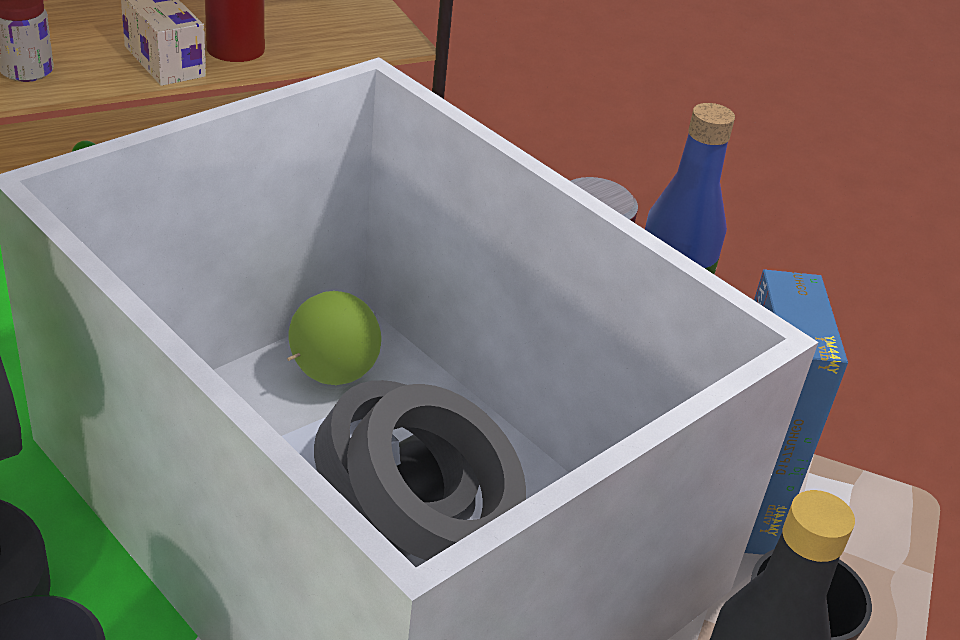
- Could you check which is nearer to the camera, the point at (x=426, y=302) or the point at (x=116, y=150)?
= point at (x=116, y=150)
- Is the point at (x=630, y=278) set back farther from the camera than the point at (x=331, y=635)? Reply YES or NO.
= YES
- Is the point at (x=887, y=22) more in the foreground than the point at (x=685, y=627)? Reply YES or NO.
= NO
- What depth does the camera see the point at (x=905, y=121) at (millimetres)?
= 2996
- How far from the point at (x=116, y=150) is the point at (x=426, y=302) (millimetres)?
= 278
- Taking depth into account, what's the distance between the point at (x=331, y=635) and the point at (x=630, y=278) (millimetres)?
= 301
